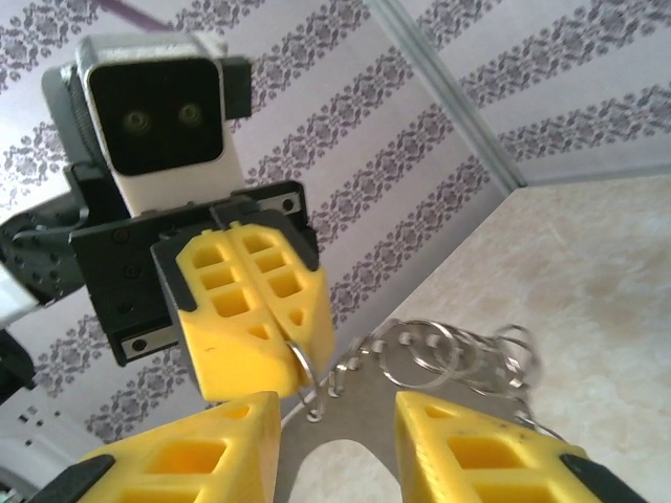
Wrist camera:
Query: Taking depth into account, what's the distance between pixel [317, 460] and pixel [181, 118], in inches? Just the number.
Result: 21.7
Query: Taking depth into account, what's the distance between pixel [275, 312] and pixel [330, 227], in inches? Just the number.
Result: 26.5
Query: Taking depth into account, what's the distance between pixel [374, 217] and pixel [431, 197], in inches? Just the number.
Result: 5.0
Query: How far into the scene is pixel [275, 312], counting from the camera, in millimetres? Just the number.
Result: 128
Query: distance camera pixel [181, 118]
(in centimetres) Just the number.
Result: 14.9
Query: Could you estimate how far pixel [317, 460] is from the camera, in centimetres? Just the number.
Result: 58.1
